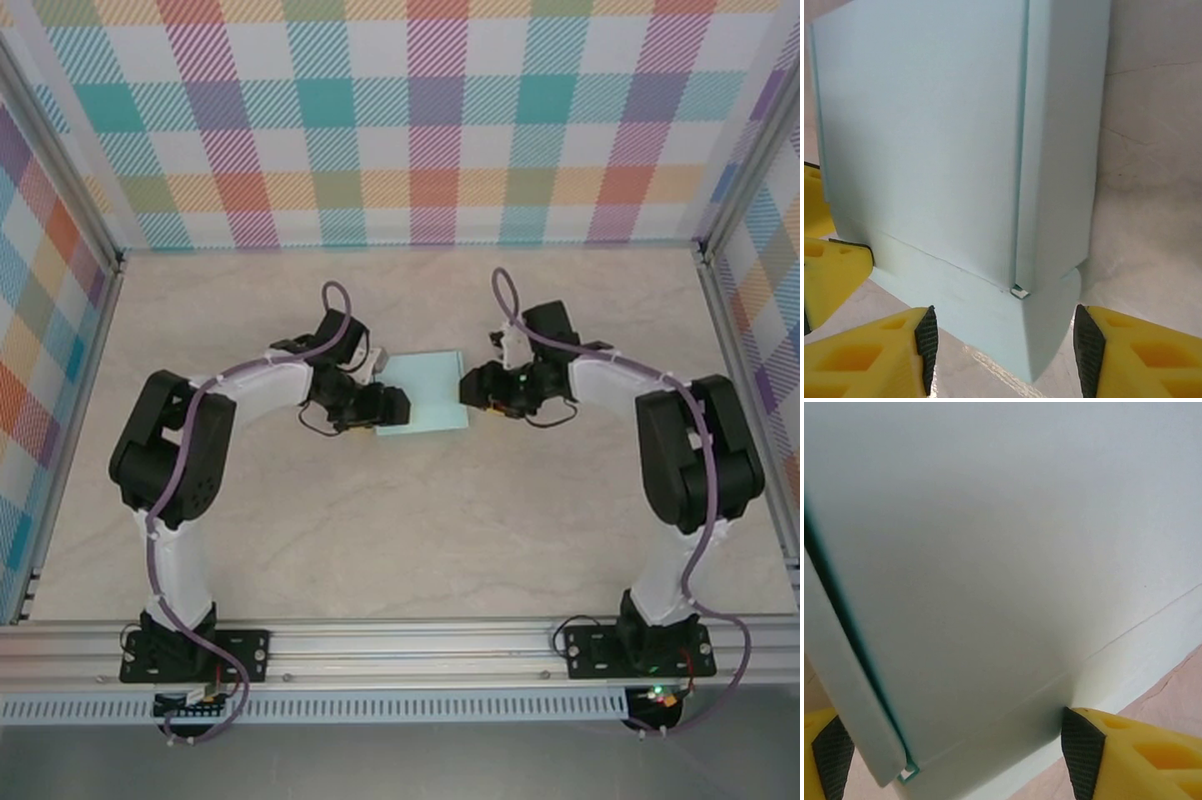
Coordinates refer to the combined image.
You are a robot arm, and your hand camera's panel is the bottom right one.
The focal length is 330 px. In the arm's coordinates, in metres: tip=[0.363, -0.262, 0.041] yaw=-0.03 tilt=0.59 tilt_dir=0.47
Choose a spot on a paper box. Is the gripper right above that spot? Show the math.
Paper box: at (986, 568)
Where the gripper would land: (959, 725)
Error right in the picture ≈ -0.005 m (as if seen from straight overhead; perspective puts the point's pixel right of the landing spot)
Error up in the picture ≈ 0.046 m
Picture right, in the arm's axes = (cos(yaw), sin(yaw)) = (cos(-0.03), sin(-0.03)) = (1.000, -0.030)
Picture up, in the arm's axes = (-sin(yaw), cos(yaw)) = (0.030, 1.000)
Move = error right × picture right + error up × picture up = -0.005 × (1.000, -0.030) + 0.046 × (0.030, 1.000) = (-0.004, 0.046) m
Goal = tip + move = (0.363, -0.262) + (-0.004, 0.046) = (0.359, -0.216) m
Distance to move = √((-0.004)² + 0.046²) = 0.046 m
Lined up (within 0.02 m)? 0.046 ≥ 0.02, so no
